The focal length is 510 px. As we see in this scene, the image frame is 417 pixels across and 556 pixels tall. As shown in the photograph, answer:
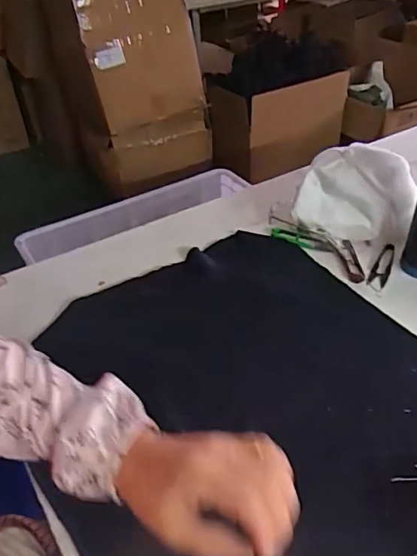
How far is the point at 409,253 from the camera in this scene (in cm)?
72.2

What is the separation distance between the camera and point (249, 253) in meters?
0.793

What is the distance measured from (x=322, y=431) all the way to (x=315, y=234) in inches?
13.46

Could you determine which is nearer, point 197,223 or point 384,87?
point 197,223

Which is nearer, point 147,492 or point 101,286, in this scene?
point 147,492

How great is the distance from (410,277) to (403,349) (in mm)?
158

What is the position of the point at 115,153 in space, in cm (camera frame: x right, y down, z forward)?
(-37.8, -50.7, 211.8)

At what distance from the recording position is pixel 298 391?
1.919 ft

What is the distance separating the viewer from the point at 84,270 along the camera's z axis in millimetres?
780

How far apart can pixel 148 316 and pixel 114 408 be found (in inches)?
12.30

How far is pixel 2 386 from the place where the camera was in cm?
38.8

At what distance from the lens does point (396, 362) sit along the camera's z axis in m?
0.593

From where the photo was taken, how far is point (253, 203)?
0.887m

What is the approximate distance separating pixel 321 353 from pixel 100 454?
0.330 meters

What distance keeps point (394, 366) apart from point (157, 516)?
363 millimetres

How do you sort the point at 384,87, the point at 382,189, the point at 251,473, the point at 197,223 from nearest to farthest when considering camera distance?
the point at 251,473 → the point at 382,189 → the point at 197,223 → the point at 384,87

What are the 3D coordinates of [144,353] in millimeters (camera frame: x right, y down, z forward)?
(-83, 98, 661)

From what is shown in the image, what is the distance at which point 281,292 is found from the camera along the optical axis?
0.685 m

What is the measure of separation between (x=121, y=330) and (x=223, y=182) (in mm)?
807

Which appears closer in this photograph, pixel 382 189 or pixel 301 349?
pixel 301 349

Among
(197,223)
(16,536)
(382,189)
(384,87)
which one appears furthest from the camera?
(384,87)

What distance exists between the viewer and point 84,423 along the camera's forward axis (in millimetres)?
366

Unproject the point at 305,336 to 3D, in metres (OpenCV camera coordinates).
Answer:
(0.119, 0.071, 0.622)
